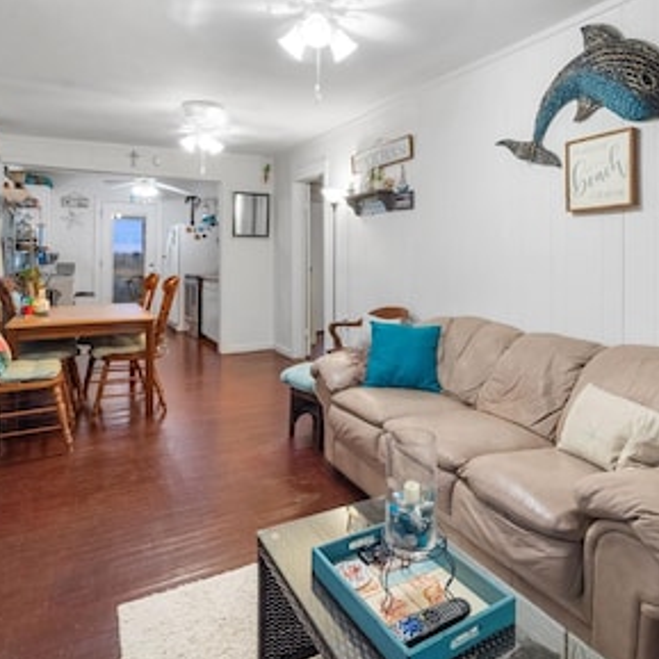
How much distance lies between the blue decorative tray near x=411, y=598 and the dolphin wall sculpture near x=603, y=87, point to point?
roughly 1.78 m
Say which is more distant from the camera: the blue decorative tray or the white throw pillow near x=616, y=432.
the white throw pillow
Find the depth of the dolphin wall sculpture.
roughly 2.29 m
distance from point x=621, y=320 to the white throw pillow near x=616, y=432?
roughly 0.57 m
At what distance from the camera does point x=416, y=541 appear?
roughly 1.36 m
